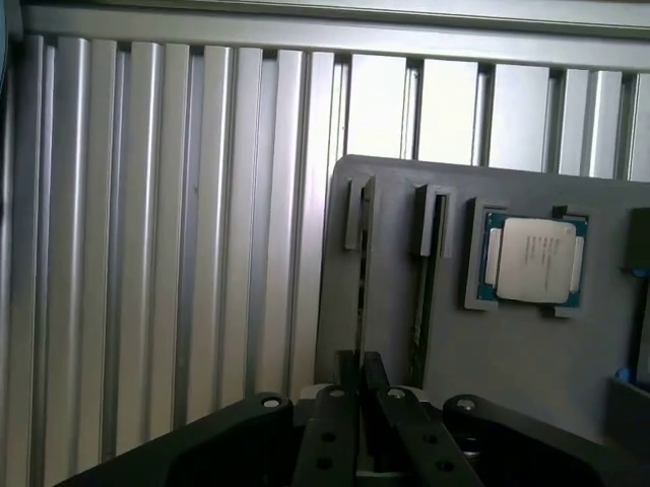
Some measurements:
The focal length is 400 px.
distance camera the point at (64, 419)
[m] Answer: 0.223 m
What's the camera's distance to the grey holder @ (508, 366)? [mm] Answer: 216 mm
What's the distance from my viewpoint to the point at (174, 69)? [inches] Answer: 8.6 in
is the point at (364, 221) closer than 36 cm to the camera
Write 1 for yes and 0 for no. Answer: 1
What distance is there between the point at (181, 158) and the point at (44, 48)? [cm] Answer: 9.7 cm
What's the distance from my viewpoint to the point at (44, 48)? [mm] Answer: 218 mm
